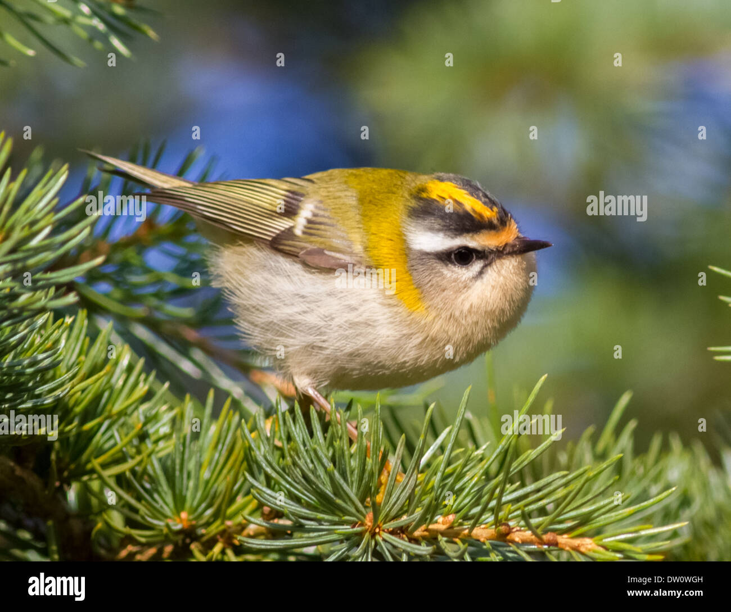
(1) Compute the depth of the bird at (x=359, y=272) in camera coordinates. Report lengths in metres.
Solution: 0.18 metres
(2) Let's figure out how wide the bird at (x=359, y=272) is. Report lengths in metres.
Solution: 0.05 metres
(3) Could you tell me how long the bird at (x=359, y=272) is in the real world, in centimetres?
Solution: 8 centimetres
